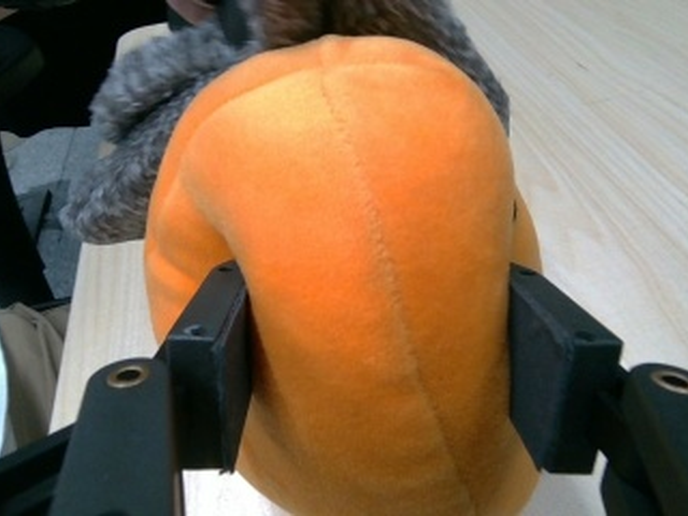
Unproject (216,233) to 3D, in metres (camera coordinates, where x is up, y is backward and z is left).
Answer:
(0.005, -0.091, 0.025)

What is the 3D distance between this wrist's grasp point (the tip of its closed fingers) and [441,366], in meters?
0.038

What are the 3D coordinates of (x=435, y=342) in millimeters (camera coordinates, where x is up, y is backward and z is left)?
(-14, -77, -15)

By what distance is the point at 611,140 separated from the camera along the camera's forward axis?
11.12 inches

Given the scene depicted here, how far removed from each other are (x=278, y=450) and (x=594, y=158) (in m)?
0.259

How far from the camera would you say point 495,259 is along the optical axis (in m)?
0.083

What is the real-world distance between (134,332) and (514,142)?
0.237 m

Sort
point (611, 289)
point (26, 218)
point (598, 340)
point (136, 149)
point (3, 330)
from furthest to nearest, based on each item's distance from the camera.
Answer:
point (26, 218) → point (3, 330) → point (611, 289) → point (136, 149) → point (598, 340)

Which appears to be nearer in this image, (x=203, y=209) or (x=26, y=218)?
(x=203, y=209)

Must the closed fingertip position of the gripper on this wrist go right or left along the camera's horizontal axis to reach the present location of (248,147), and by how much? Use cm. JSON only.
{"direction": "left", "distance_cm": 2.0}

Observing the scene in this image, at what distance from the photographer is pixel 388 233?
74 mm

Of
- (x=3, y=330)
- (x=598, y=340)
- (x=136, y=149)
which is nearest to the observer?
(x=598, y=340)

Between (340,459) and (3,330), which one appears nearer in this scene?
(340,459)

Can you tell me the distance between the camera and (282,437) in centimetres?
8.6

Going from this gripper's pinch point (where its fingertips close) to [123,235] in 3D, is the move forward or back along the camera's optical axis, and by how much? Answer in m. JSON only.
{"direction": "forward", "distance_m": 0.047}

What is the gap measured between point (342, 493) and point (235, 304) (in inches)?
1.54

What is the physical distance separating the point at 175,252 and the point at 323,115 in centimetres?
4.6

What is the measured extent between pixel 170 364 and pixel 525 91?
0.324 metres

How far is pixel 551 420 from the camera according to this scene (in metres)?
0.073

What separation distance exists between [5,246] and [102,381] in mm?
480

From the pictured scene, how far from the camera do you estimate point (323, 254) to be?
0.074 meters

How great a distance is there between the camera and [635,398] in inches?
2.51

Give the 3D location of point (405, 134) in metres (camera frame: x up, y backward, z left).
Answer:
(0.020, -0.075, -0.010)

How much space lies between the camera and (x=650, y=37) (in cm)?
36.2

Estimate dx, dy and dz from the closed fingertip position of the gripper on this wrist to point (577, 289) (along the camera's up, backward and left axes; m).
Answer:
(-0.005, -0.100, -0.100)

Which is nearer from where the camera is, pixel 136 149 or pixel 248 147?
pixel 248 147

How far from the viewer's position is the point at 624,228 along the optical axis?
0.235 meters
